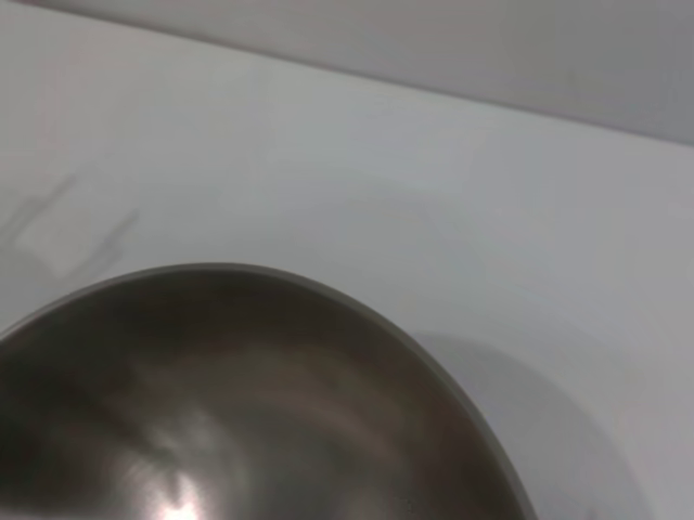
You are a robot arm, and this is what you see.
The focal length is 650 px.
Depth to the spot at (401, 199), please.
A: 401mm
B: 886mm
C: 1316mm
D: 596mm
A
Determine whether the spot at (16, 257) is positioned farther from the camera than the spot at (539, 290).
A: No
B: Yes
B
How far do you reckon the spot at (631, 176) is from the spot at (43, 64)?
A: 207mm
B: 440mm
B
Estimate the distance between the camera and the spot at (43, 64).
A: 520mm
B: 126mm
C: 256mm
A
How far back from the lens is the spot at (387, 138)?
A: 433mm
B: 645mm
A
